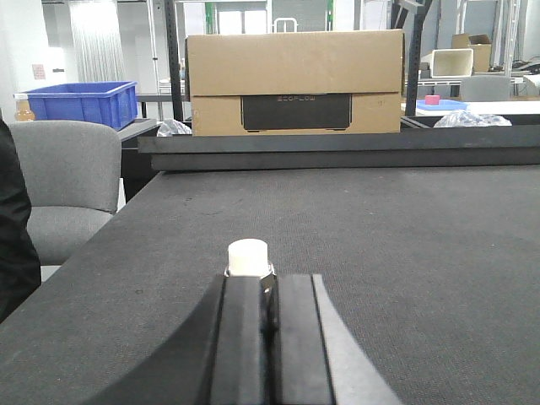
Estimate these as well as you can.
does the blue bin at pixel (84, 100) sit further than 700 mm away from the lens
yes

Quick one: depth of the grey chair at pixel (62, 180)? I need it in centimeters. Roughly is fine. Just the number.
111

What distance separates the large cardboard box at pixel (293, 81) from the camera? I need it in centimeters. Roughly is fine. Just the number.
87

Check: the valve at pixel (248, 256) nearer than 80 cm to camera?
yes

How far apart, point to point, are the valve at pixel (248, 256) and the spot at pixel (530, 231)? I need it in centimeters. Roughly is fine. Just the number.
44

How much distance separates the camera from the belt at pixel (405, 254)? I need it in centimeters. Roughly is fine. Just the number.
53

